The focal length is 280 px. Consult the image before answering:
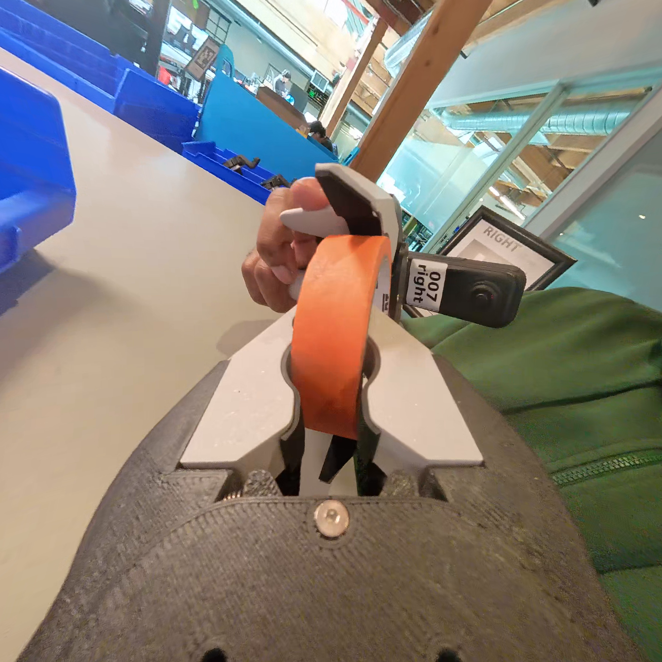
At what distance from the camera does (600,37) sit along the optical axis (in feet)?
6.88

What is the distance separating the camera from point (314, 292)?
9.9cm

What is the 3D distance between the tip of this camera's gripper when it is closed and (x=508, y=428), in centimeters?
10.2

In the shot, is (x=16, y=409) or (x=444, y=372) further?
(x=16, y=409)

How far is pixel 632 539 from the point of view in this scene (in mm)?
173

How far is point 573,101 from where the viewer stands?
8.104 feet

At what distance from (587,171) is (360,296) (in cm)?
252.9

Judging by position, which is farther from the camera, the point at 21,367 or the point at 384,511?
the point at 21,367

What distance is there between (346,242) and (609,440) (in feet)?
0.85

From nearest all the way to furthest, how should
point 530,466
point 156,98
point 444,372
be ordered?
point 530,466, point 444,372, point 156,98

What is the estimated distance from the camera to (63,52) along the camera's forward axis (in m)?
0.55

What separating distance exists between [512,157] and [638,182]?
1.23 m

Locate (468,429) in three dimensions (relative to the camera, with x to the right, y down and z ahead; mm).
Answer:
(35, 25, 70)

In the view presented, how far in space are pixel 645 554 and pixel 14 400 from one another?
36.2 cm

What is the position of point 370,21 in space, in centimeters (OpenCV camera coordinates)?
(64.9, -503.8, 452.7)

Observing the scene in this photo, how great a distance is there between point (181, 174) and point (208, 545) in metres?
0.56

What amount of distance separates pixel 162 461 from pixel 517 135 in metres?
3.48

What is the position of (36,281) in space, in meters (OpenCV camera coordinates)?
(-0.200, -0.034, 0.188)

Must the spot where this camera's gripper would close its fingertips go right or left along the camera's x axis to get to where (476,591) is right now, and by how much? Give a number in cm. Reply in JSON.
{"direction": "right", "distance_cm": 2.2}

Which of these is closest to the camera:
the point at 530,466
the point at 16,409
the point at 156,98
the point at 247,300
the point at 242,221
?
the point at 530,466

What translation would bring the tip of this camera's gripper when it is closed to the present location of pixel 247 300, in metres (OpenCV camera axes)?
(-0.093, -0.017, 0.155)

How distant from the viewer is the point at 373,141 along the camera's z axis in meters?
1.48

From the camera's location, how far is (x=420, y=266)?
22.4 centimetres

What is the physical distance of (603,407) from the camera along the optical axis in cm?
23.2

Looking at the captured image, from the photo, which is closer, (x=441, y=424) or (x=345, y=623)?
(x=345, y=623)

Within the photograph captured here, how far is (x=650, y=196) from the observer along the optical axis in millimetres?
1545

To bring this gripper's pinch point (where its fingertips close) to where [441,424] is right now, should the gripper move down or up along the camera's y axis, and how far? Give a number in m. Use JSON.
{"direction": "down", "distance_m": 0.041}
